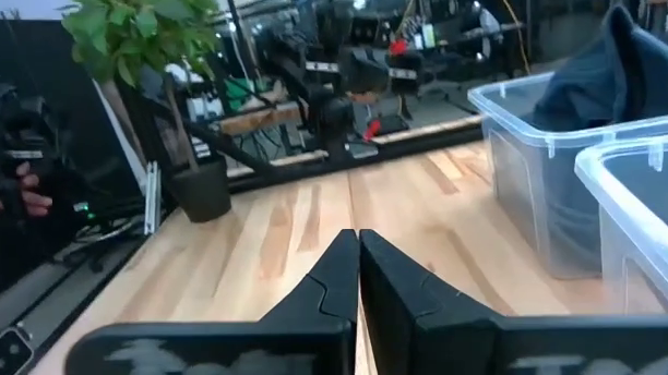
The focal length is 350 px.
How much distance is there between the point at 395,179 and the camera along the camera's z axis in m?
0.636

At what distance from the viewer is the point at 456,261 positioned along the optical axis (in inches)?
15.34

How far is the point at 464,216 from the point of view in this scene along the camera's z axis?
468 mm

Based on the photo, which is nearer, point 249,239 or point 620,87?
point 620,87

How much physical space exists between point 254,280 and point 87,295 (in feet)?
0.844

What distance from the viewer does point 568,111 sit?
1.376 feet

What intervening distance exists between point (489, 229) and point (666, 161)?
0.214m

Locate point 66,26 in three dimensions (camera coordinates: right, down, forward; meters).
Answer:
(-0.353, -0.212, 0.460)

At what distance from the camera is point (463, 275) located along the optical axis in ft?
1.204

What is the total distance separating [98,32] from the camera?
443mm

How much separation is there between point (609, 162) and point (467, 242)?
0.667 ft

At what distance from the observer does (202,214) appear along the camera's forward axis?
0.640 m

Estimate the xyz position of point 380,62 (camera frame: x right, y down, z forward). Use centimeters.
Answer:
(6.5, -17.5, 49.8)

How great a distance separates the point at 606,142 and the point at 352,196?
0.394 m

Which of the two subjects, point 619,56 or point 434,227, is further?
point 434,227

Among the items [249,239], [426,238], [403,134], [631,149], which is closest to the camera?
[631,149]

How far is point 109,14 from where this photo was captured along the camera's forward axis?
0.441m
